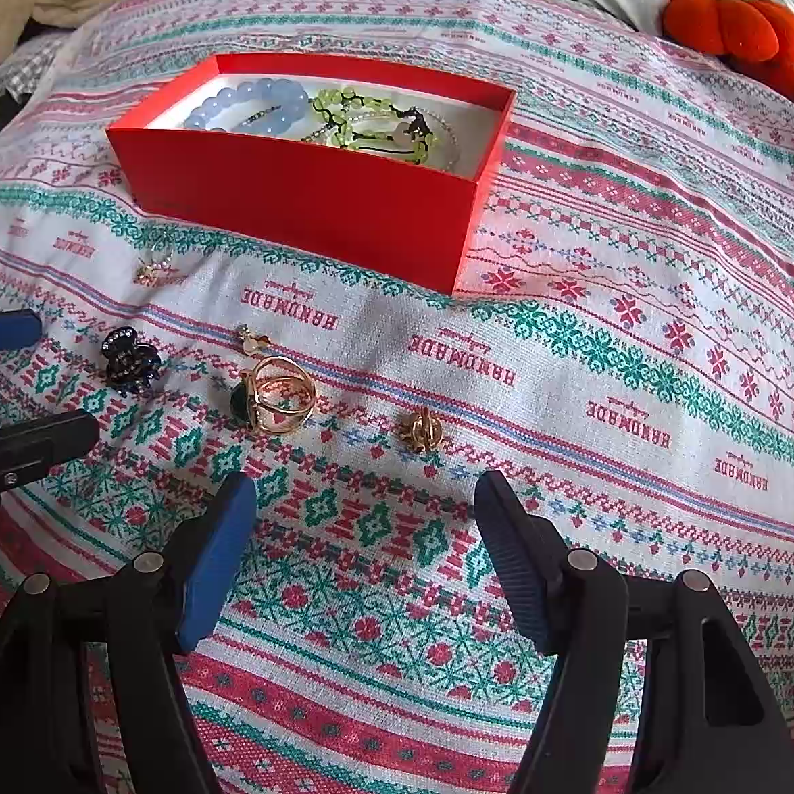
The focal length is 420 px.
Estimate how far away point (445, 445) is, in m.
0.138
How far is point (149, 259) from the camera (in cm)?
18.4
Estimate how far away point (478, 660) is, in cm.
9.7
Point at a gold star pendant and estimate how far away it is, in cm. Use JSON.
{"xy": [153, 271], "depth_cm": 17.8}
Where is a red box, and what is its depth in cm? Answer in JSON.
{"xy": [312, 201], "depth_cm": 14.9}
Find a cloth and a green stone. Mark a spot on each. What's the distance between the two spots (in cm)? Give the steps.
Cloth: pixel (651, 389), depth ≈ 14.0 cm
Green stone: pixel (272, 396), depth ≈ 15.0 cm
Offset across the image ≈ 15.0 cm
Depth offset = 15.0 - 14.0 = 1.0 cm
Distance = √(offset across the image² + depth offset²) = √(15.0² + 1.0²) = 15.0 cm
